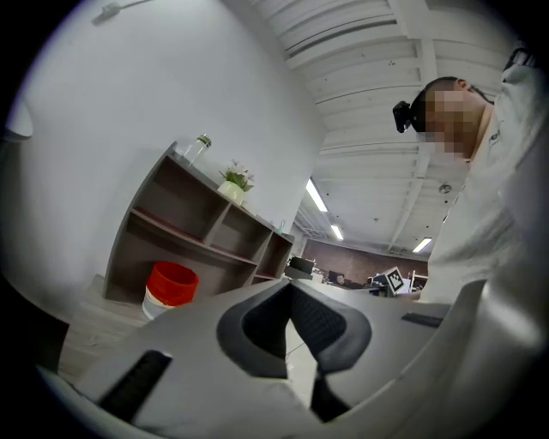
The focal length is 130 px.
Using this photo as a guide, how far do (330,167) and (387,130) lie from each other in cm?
112.9

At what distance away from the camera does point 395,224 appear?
266.3 cm

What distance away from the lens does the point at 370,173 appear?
188.3cm

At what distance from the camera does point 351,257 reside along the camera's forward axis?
4.595 metres

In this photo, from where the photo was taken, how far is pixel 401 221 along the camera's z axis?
7.761 ft

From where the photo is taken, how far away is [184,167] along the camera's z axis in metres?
0.376

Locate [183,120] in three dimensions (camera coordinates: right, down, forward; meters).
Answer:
(-0.453, -0.441, 0.425)

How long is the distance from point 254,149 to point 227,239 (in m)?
0.570

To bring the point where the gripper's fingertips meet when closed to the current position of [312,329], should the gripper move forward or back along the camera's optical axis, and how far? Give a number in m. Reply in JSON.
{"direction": "back", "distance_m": 0.038}

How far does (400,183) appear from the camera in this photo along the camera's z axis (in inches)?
67.30

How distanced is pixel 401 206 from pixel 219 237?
10.336 feet

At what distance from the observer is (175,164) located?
14.48 inches

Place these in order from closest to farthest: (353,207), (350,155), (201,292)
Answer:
1. (201,292)
2. (350,155)
3. (353,207)

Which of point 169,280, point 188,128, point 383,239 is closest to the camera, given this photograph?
point 169,280

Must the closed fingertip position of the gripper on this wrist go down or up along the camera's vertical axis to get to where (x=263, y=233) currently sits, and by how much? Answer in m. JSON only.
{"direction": "down", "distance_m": 0.054}

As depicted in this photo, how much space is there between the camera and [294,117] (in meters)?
1.011

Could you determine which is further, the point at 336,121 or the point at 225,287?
the point at 336,121

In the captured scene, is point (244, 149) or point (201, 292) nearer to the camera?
point (201, 292)

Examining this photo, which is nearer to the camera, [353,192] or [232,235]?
[232,235]

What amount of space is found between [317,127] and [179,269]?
1817 millimetres

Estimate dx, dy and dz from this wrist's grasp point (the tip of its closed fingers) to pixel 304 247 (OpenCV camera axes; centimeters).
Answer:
(92.9, 125.9, 517.5)

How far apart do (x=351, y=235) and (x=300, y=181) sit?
410.1 centimetres

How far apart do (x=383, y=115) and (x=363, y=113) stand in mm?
240

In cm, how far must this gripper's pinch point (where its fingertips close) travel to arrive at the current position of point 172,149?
54.8

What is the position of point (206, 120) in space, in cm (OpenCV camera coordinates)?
(-37.9, -48.2, 50.6)

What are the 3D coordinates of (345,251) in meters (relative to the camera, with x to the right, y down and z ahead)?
(2.564, 1.439, 4.821)

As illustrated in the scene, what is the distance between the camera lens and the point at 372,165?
1723 mm
